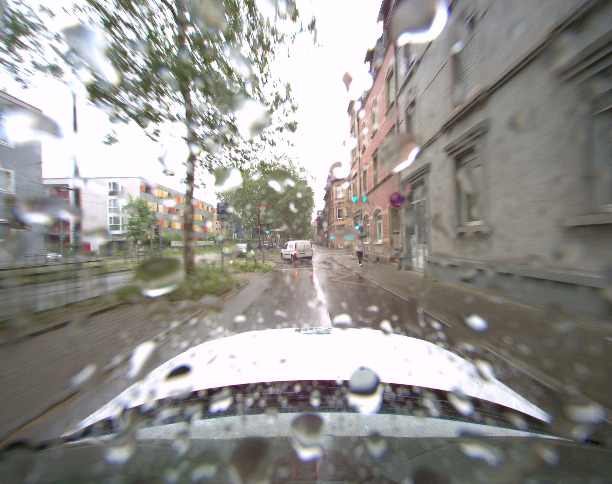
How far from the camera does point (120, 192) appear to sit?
36846 mm

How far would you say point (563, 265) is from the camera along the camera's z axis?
153 inches

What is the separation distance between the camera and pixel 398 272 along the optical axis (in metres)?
9.93

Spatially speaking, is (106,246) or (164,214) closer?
(106,246)

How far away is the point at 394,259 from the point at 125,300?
36.6 ft

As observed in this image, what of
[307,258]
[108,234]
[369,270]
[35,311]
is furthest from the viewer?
[108,234]

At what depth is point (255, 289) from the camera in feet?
25.6

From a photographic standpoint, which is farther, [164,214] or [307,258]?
[164,214]

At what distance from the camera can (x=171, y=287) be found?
6.17 m

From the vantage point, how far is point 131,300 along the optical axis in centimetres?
541

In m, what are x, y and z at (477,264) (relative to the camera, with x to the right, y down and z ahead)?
(4.20, 0.59, 5.74)

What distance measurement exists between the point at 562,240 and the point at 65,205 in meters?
58.0

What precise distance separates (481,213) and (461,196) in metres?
1.19

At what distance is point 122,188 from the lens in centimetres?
3720

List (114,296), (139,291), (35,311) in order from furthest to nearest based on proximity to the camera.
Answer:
(139,291) → (114,296) → (35,311)

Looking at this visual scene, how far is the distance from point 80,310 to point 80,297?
331 millimetres

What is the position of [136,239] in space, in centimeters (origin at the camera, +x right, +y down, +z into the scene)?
(-2666, -17, 3505)

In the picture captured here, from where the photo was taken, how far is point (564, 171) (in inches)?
152

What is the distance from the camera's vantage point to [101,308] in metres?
4.70

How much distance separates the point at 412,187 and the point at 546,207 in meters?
5.77

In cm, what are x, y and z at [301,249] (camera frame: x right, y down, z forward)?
(-75, 74, 1896)

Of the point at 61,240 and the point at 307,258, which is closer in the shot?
the point at 307,258

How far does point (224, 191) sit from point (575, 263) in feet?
29.1
